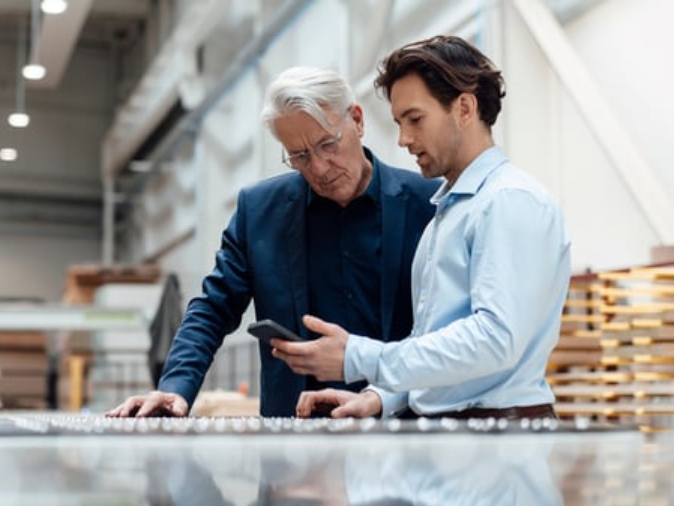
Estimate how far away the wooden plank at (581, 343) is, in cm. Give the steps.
Endpoints: (556, 345), (601, 345)
True span: about 20.2 cm
Span in pixels = 601 - 556 = 45 px
Focal length: about 1050 px
Depth = focal length * true span / span in pixels = 1050 * 20.2 / 45 = 471.3 cm
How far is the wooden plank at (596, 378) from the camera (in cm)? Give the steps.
Endpoints: (548, 377), (631, 377)
True span: about 36.5 cm
Span in pixels = 631 - 548 = 83 px
Depth = focal length * true span / span in pixels = 1050 * 36.5 / 83 = 461.7 cm
